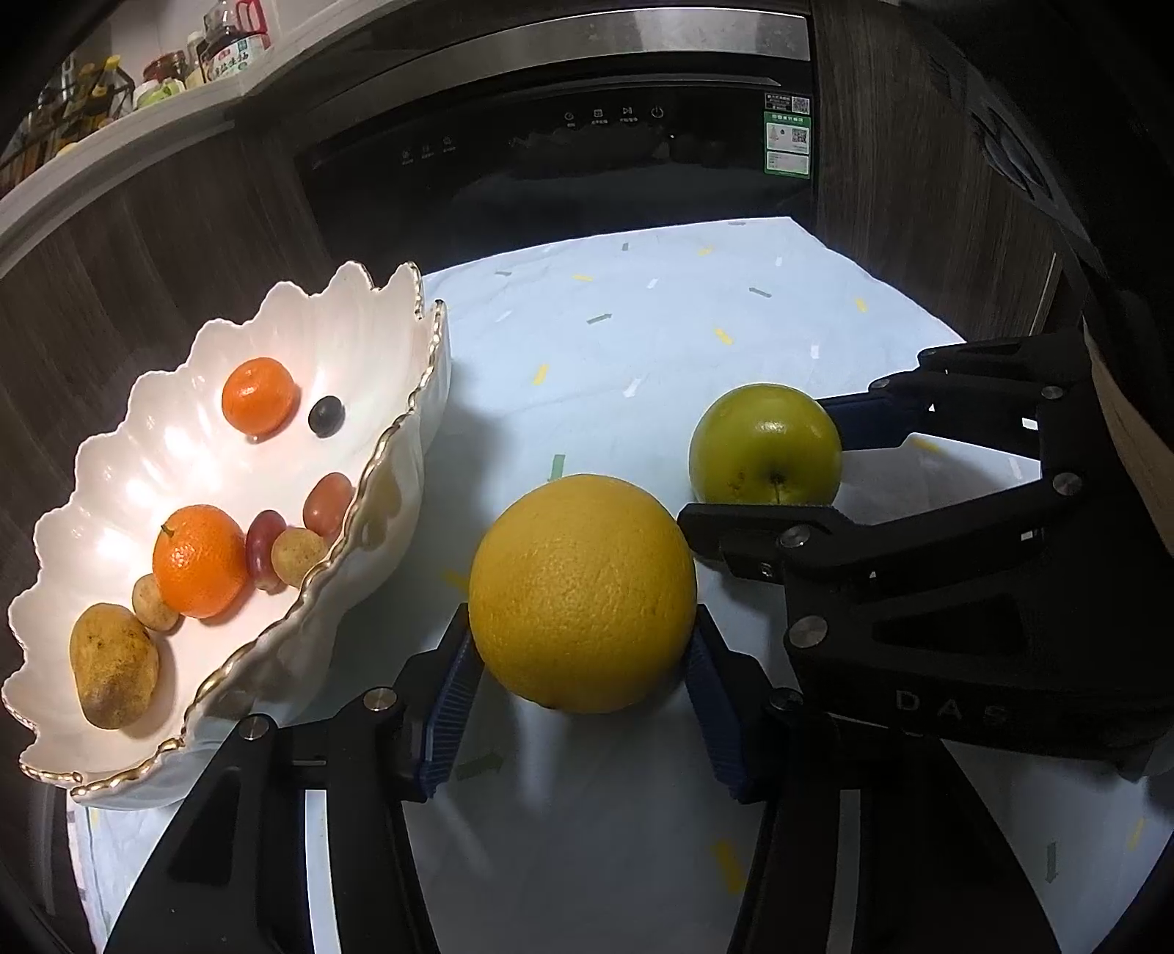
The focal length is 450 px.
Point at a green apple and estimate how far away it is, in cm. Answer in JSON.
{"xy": [764, 442], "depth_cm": 11.4}
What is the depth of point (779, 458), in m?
0.11
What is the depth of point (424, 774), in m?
0.06
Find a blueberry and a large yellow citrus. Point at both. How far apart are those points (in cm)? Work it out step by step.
Blueberry: at (328, 415), depth: about 19.5 cm
Large yellow citrus: at (585, 577), depth: about 8.7 cm
Gap across the image: about 13.7 cm
Depth gap = 19.5 - 8.7 = 10.8 cm
Straight-line distance = sqrt(gap across the image^2 + depth gap^2) = sqrt(13.7^2 + 10.8^2) = 17.4 cm
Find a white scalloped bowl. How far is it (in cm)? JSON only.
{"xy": [360, 343], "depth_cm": 20.2}
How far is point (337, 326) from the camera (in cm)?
20.7
